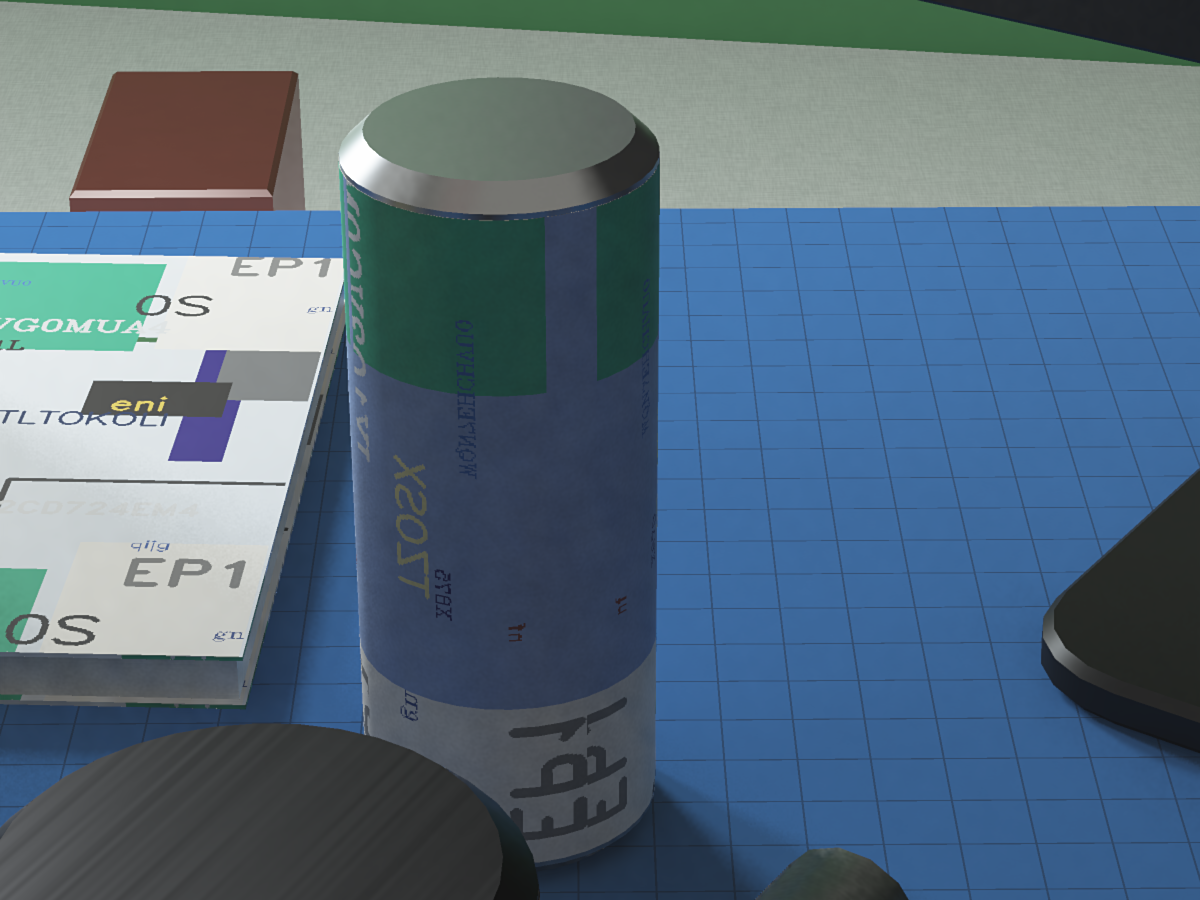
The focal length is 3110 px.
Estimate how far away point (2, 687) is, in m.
0.605
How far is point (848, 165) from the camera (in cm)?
314.9
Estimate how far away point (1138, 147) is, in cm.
318.9
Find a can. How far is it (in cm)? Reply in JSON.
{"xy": [508, 444], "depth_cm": 50.9}
